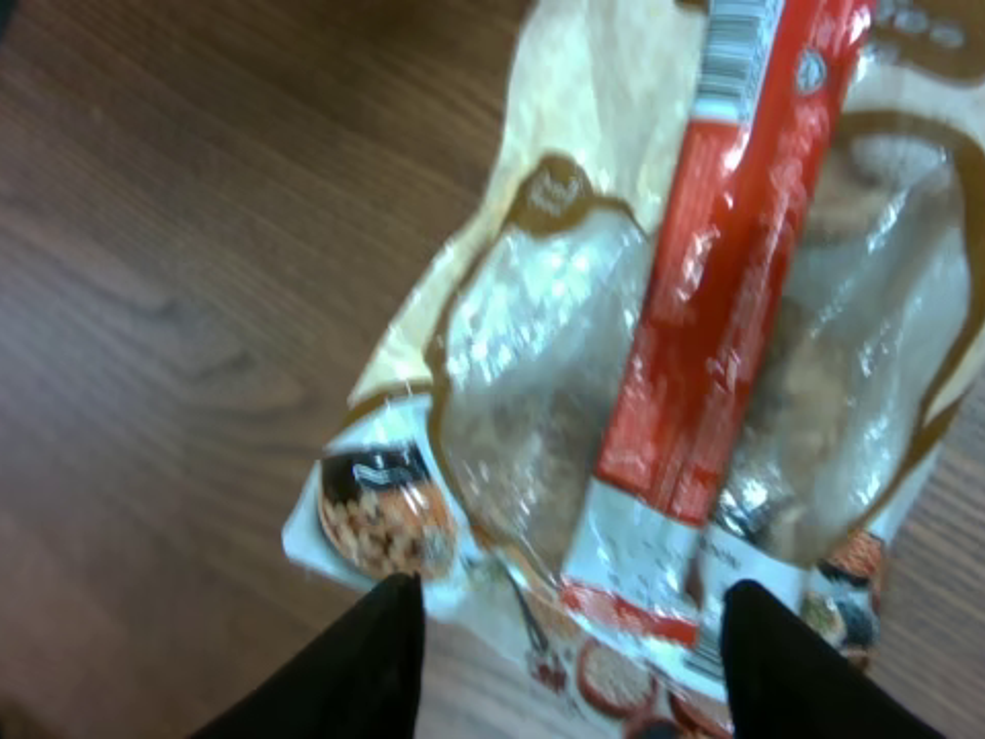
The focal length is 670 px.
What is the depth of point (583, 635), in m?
0.163
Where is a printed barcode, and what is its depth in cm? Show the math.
Position in the image: (741, 64)
Edges: (704, 53), (765, 64)
Size in pixels = √((765 − 704)² + (64 − 53)²) = 62 px
Real size ≈ 1.3 cm
Depth = focal length × real size / size in pixels = 670 × 1.3 / 62 = 14.0 cm
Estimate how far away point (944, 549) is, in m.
0.159
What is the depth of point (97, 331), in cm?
25.0
